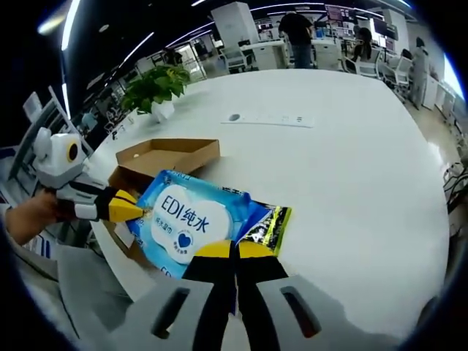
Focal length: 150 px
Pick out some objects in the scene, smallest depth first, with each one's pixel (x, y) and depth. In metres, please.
- open cardboard box: [139, 164]; 0.369 m
- white power strip: [235, 118]; 0.487 m
- green potted plant: [153, 93]; 0.569 m
- white office chair: [235, 61]; 2.600 m

